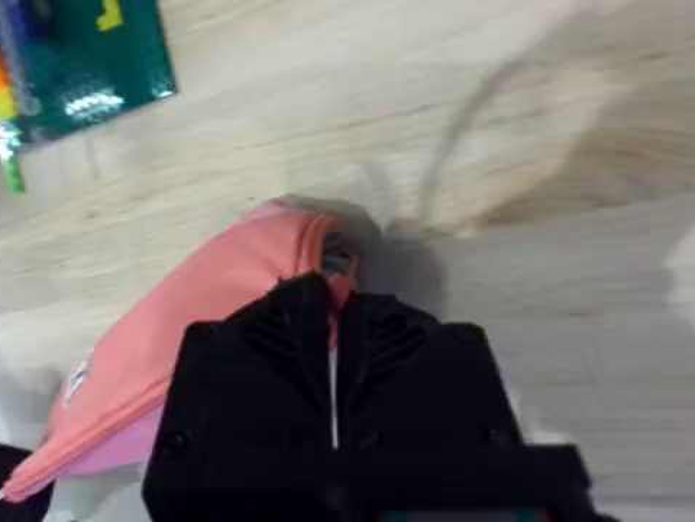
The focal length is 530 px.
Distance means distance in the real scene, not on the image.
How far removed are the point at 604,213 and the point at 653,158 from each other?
0.093ft

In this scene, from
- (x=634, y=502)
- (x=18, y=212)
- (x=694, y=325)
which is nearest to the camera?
(x=694, y=325)

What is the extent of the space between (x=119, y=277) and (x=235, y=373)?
0.837 feet

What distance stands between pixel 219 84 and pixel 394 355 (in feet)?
0.713

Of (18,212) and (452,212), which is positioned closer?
(452,212)

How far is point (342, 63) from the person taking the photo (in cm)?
26.6

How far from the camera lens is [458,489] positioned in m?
0.097

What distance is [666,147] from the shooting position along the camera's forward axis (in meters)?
0.218

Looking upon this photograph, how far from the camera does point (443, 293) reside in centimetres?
26.5

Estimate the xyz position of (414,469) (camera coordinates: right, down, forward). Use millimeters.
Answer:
(13, 39, 100)

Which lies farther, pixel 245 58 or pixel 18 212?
pixel 18 212

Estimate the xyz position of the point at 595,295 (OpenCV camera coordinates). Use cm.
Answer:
(10.9, 1.5, 23.7)

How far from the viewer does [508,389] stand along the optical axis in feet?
0.852

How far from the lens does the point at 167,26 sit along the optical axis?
1.004 ft

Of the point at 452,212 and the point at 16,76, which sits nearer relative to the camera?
the point at 452,212

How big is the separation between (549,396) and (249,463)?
0.193 m

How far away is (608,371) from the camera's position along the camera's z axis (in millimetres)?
241

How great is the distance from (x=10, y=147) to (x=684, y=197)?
0.338m

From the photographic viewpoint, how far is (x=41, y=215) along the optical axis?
0.375m

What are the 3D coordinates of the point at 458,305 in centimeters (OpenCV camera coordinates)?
(5.4, 2.2, 26.3)

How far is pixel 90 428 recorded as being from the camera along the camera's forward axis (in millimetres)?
239

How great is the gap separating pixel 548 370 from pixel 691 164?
4.18 inches

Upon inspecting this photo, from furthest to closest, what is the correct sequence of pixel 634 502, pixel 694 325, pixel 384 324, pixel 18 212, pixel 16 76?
pixel 18 212 → pixel 16 76 → pixel 634 502 → pixel 694 325 → pixel 384 324
